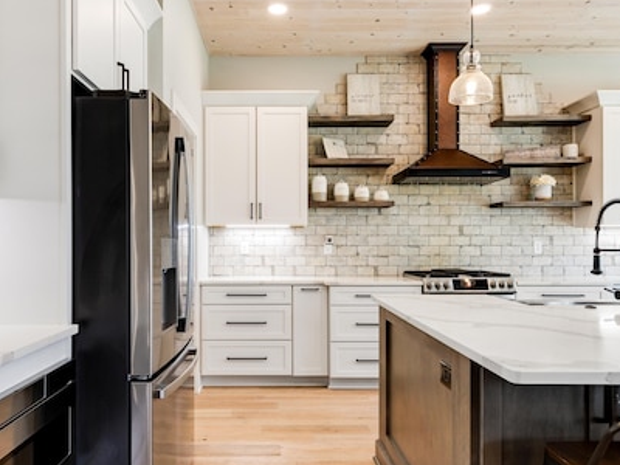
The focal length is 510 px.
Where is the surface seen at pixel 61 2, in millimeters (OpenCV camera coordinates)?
(-848, -785, 1770)

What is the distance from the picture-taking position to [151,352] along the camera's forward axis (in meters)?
1.84

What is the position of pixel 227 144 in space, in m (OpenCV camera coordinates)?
(-0.70, -0.74, 4.32)

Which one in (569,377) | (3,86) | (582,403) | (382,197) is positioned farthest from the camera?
(382,197)

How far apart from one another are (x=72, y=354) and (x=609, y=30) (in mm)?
4653

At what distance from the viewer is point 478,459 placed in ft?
4.61

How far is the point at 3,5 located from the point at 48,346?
3.85 ft

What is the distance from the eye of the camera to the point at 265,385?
414cm

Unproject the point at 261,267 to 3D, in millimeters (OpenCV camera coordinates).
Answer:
(-443, 323, 4658)

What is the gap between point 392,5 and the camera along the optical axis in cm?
378

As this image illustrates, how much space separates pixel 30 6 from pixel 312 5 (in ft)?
7.85

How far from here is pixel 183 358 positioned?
227 centimetres

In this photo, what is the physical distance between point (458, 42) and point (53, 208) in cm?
384

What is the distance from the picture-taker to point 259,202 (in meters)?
4.33

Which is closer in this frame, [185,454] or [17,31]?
[17,31]

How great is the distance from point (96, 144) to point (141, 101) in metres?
0.22

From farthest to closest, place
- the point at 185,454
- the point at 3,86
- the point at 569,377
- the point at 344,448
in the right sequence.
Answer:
the point at 344,448, the point at 185,454, the point at 3,86, the point at 569,377

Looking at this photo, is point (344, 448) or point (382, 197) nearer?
point (344, 448)

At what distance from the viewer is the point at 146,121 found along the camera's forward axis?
1841 millimetres

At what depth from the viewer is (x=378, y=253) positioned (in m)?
4.70

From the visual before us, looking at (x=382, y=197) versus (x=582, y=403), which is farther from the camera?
(x=382, y=197)

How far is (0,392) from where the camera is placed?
1350 mm

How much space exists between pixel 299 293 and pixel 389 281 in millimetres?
730
